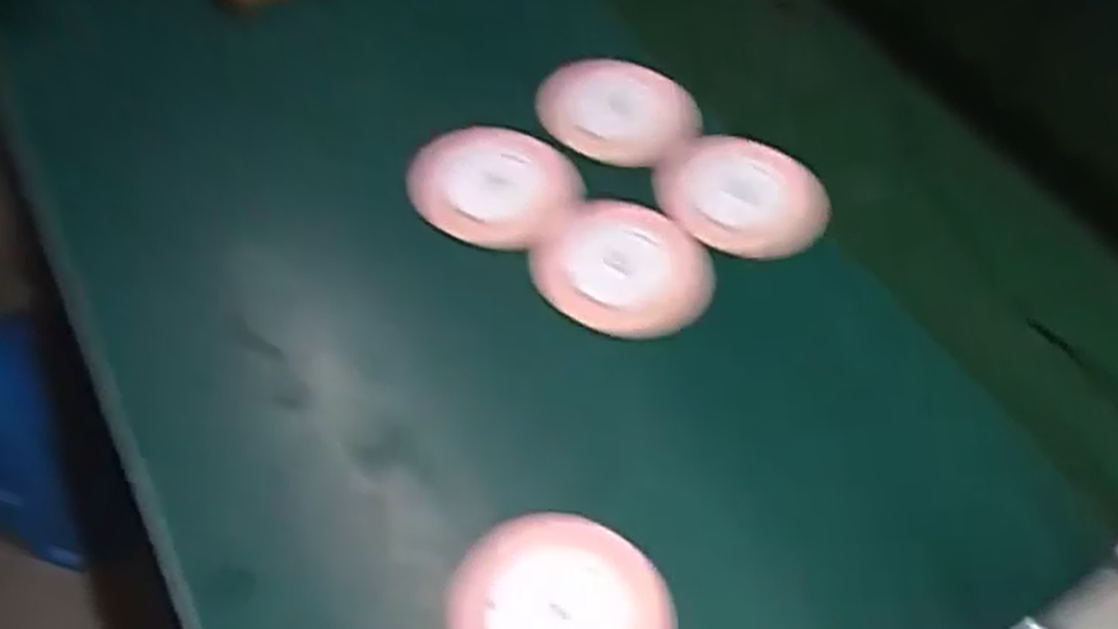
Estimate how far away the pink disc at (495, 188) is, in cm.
66.1
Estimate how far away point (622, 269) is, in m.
0.62
